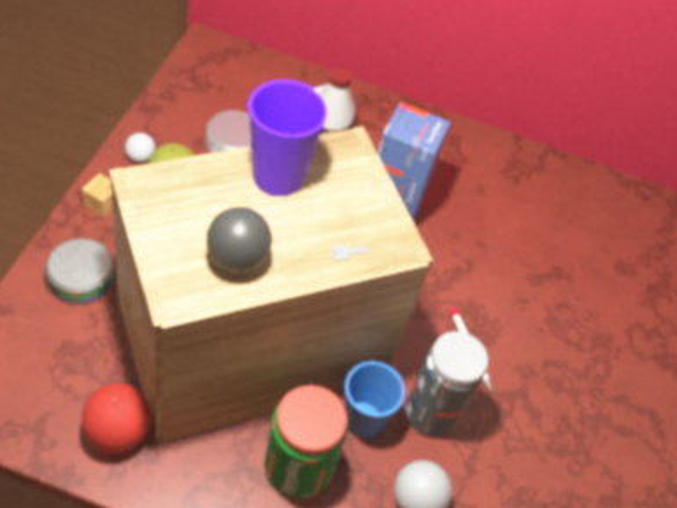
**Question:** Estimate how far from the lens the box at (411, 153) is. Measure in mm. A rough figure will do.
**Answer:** 1175

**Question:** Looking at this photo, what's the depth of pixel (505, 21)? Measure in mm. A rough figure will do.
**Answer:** 1311

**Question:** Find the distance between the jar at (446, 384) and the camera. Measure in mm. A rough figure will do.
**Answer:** 1017

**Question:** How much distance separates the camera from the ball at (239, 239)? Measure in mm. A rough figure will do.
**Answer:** 857

